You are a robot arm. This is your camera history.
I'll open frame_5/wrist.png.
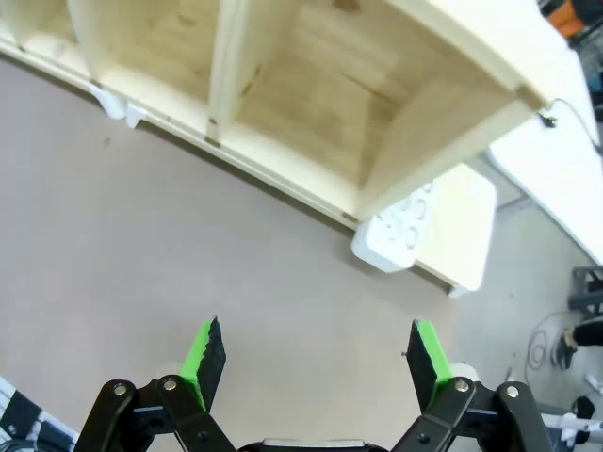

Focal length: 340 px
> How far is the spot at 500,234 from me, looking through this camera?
1789 mm
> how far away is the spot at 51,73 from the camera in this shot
362 mm
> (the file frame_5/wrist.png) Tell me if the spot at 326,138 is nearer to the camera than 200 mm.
no
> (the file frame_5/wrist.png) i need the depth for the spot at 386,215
406 mm
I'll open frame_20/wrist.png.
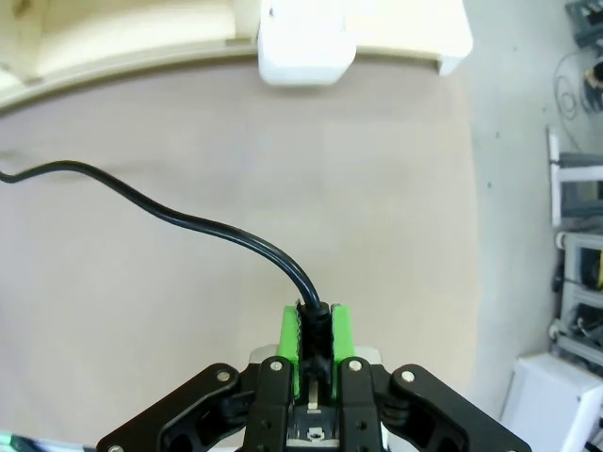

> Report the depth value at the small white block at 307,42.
220 mm
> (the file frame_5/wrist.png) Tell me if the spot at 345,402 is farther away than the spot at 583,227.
no
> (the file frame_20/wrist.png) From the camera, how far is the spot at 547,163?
1410 mm
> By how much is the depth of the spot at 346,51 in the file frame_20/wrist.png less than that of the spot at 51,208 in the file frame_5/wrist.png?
141 mm
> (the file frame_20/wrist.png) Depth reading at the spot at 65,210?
285 mm
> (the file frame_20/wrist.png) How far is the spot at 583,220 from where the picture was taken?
1468 mm
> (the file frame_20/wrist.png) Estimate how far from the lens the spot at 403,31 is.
268 mm
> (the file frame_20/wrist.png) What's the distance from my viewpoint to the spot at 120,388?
308 mm
